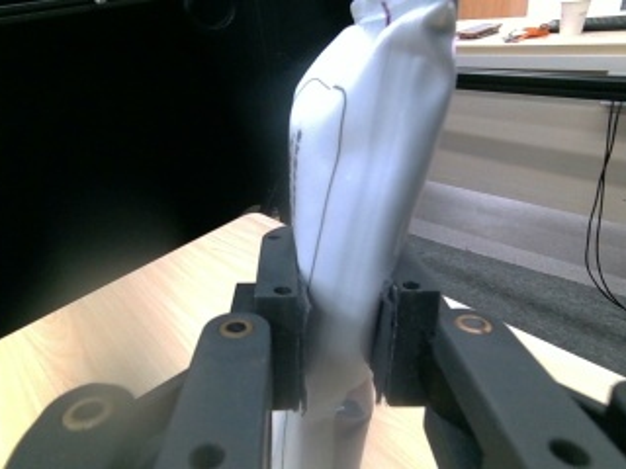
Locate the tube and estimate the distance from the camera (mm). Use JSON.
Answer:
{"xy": [360, 196], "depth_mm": 72}

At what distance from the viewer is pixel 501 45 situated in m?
1.24

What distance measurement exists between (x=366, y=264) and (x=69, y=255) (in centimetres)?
131.8

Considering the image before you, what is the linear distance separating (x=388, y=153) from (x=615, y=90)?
3.322ft

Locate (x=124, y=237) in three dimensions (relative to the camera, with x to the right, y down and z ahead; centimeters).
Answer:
(-57.8, 0.9, 126.9)

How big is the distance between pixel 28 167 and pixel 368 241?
1251 mm

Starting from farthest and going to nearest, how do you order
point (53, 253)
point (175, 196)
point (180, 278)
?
point (175, 196) > point (53, 253) > point (180, 278)

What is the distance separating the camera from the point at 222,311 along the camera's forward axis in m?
0.52

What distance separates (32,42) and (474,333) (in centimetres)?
126.5

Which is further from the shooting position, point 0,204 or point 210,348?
point 0,204

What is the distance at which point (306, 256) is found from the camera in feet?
0.27

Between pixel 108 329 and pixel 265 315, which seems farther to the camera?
pixel 108 329

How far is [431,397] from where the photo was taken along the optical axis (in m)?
0.08

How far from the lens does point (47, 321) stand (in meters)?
0.55

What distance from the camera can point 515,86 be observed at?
101.4 centimetres

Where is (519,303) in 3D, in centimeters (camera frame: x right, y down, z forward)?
(68.4, 23.1, 144.6)

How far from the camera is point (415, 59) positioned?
0.06 meters

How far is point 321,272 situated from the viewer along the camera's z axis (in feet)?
0.26
